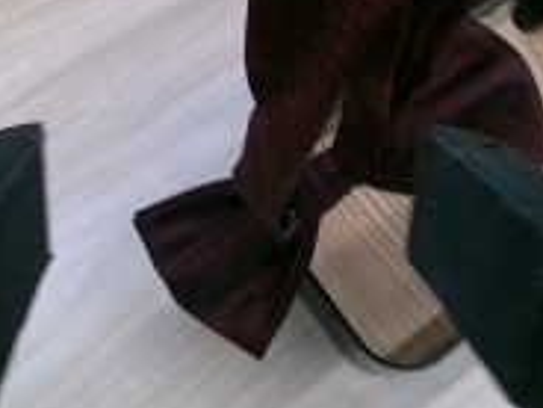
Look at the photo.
> Camera-to-point (169, 13) range, in millimeters?
Estimated at 295 millimetres.
> Let me check the distance from point (450, 400) to point (169, 60). Answer in millimeters.
Roughly 181 millimetres.
> Could you work out the distance between point (169, 13) and point (272, 291), in millimeters?
The distance is about 158 millimetres.
